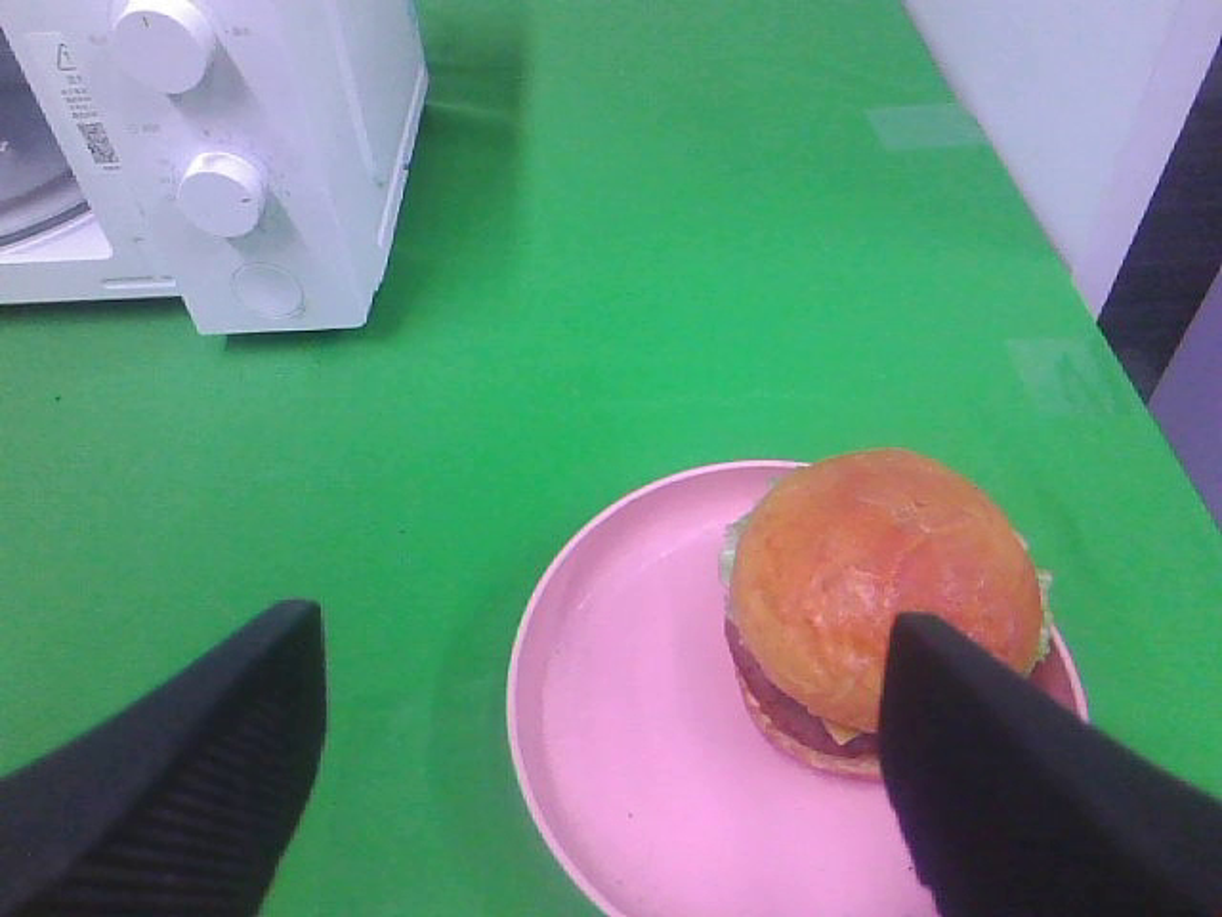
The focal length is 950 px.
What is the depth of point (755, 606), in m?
0.313
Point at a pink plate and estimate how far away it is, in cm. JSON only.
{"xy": [673, 812], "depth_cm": 34.3}
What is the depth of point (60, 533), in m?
0.449
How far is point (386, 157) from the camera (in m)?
0.564
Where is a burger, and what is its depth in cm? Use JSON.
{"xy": [867, 535], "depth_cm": 30.3}
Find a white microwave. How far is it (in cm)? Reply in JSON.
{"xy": [205, 151], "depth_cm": 43.8}
